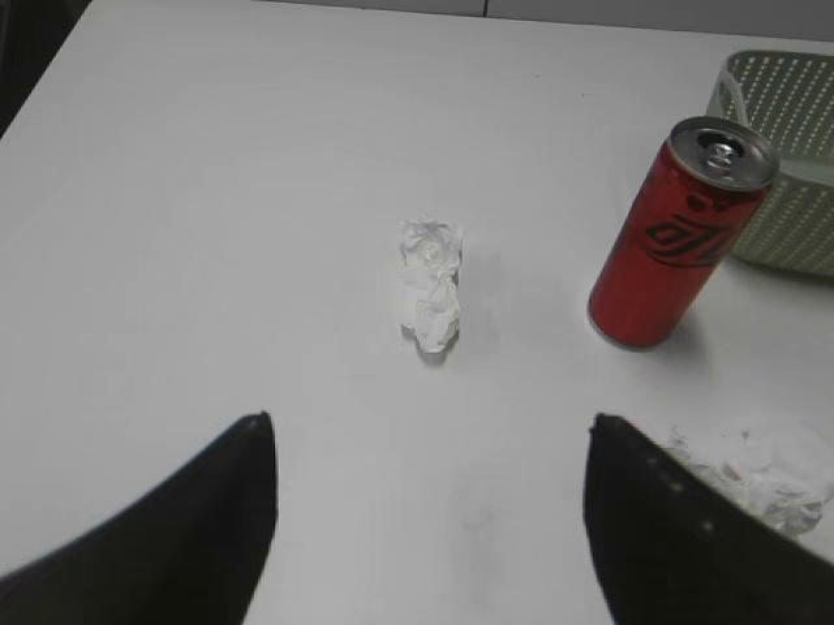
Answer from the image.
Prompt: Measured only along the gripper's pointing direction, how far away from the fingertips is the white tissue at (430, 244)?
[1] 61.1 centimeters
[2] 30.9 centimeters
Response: [2] 30.9 centimeters

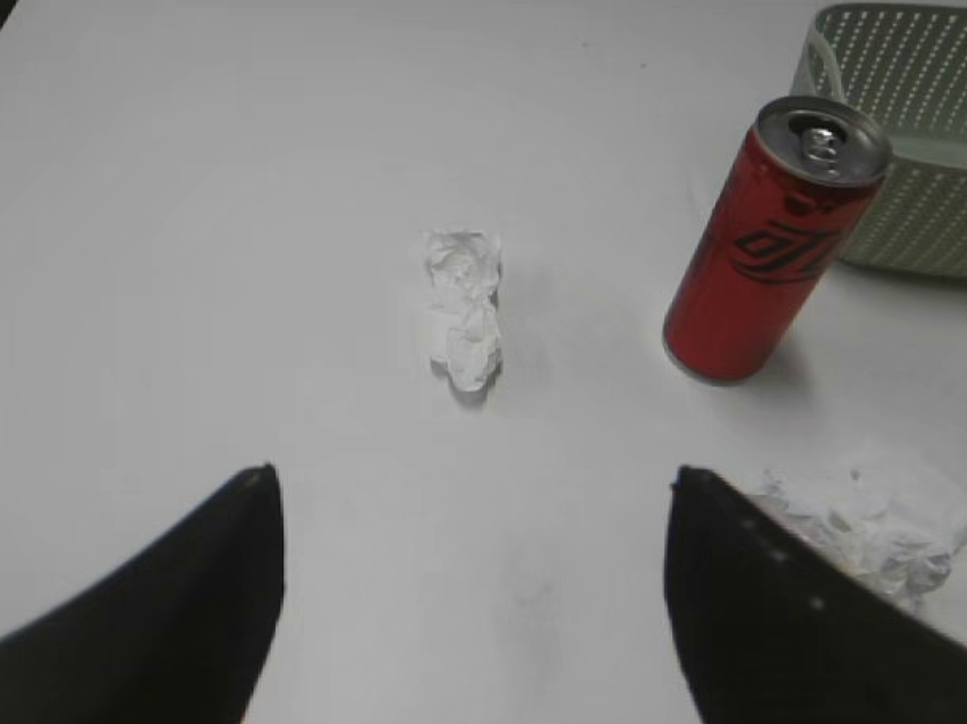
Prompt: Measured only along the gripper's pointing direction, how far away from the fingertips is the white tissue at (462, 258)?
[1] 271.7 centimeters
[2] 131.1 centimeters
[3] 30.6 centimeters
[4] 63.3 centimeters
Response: [3] 30.6 centimeters

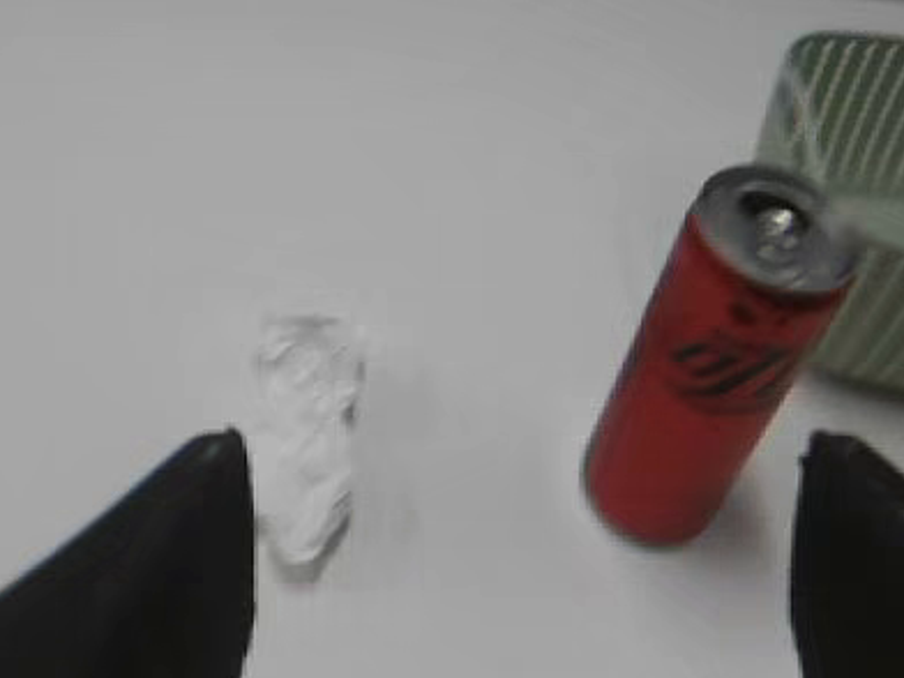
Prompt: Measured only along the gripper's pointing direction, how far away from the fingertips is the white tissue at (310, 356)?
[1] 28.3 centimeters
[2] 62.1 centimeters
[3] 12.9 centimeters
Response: [1] 28.3 centimeters

